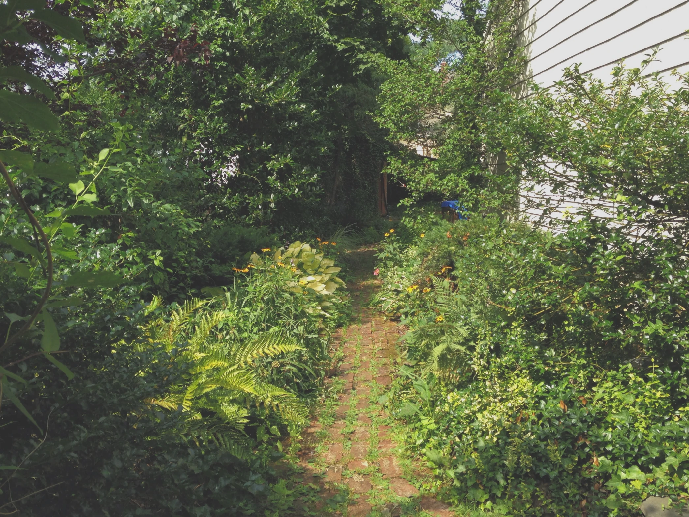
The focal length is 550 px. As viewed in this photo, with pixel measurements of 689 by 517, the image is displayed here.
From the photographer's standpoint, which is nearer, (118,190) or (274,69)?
(118,190)

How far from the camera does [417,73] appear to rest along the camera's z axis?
885cm

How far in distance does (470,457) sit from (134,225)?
3699 millimetres

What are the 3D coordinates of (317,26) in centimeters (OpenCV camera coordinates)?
(-51, -432, 1031)

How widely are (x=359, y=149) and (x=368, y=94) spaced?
2.33m

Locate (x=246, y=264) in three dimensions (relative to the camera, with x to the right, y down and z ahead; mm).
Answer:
(-1288, 83, 7283)

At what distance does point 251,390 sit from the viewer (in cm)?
406

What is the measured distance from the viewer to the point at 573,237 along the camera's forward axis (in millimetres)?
3599

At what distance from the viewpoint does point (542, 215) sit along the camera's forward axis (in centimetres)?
418

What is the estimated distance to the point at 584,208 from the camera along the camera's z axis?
4.13 metres

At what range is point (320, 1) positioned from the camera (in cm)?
1068

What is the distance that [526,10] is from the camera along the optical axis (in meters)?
8.04

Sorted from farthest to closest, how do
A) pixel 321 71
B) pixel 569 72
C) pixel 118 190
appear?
pixel 321 71 → pixel 118 190 → pixel 569 72

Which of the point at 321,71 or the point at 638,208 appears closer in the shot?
the point at 638,208

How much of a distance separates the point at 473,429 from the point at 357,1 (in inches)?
422

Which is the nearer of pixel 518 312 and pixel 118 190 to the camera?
pixel 518 312

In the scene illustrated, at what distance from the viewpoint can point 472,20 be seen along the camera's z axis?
33.0ft

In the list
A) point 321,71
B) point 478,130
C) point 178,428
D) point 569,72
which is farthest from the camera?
point 321,71

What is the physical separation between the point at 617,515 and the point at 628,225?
1.66m

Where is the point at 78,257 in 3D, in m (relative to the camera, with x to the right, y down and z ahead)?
(-1.69, 0.00, 3.51)

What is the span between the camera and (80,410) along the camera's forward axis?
2402 mm

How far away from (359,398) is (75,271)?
2956 mm

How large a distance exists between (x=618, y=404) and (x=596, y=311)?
62cm
